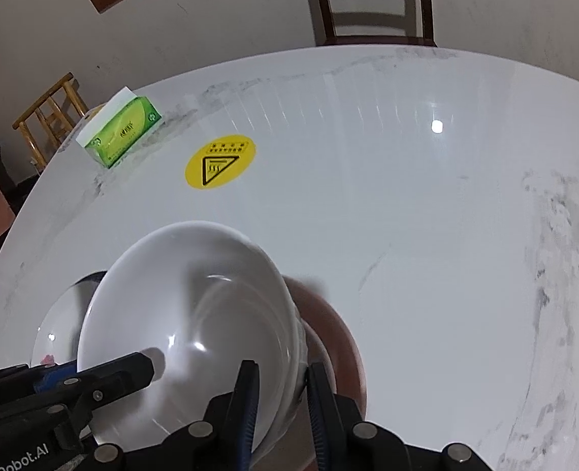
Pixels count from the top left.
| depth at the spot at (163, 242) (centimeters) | 14 |
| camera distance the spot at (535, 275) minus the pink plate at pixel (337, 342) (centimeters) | 6 |
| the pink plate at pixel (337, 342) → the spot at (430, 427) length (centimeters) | 11 |
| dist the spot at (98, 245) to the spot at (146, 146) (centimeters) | 19 |
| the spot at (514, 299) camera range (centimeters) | 21 |
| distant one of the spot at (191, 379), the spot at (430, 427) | spot at (430, 427) |
